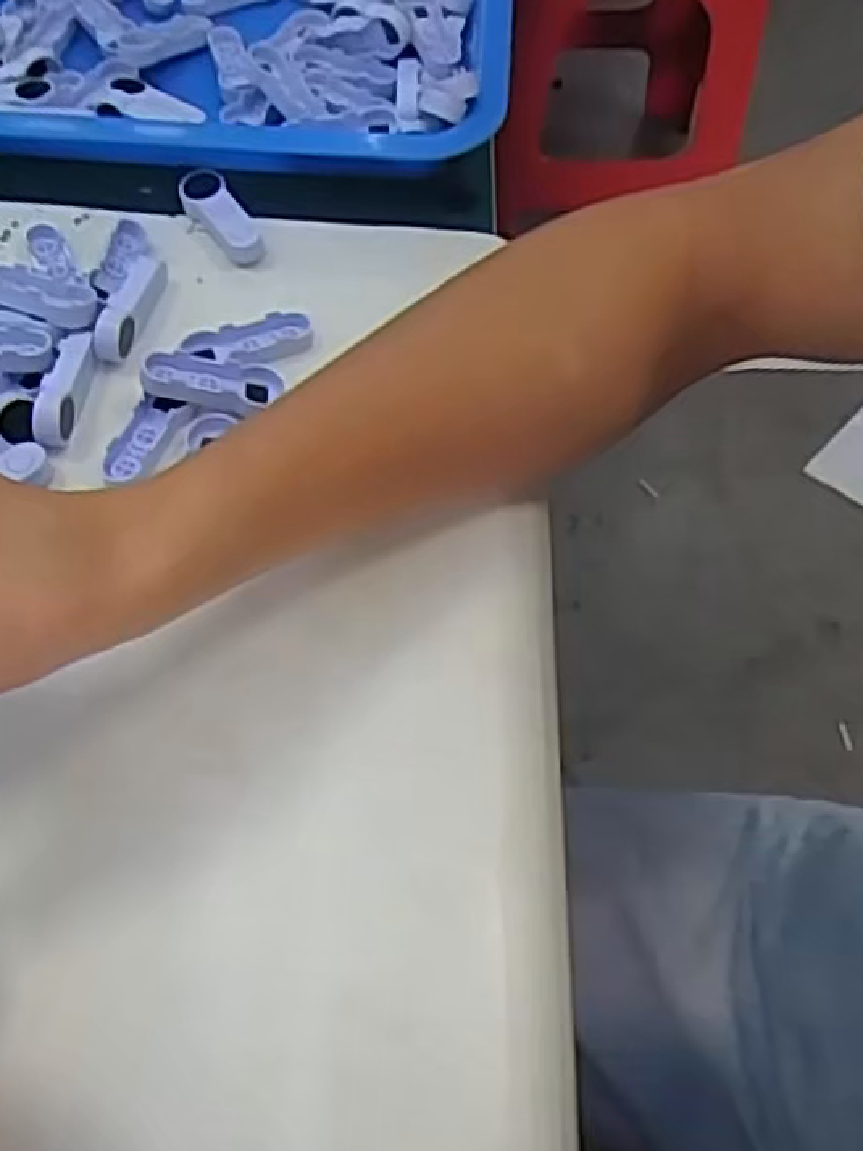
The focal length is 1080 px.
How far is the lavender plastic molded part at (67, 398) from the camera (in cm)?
37.8
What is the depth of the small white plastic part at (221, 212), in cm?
43.2
